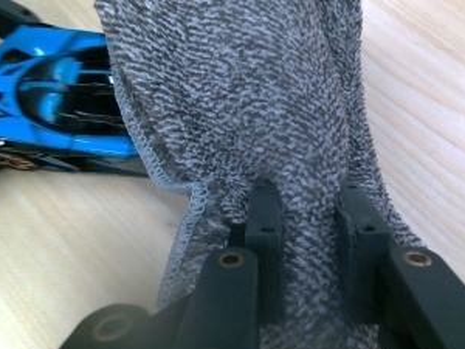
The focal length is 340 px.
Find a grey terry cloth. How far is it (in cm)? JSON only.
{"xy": [236, 70], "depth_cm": 9.7}
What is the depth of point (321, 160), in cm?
9.3
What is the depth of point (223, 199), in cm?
9.5
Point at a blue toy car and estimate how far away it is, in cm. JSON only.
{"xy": [39, 114], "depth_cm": 14.3}
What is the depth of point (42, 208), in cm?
15.4
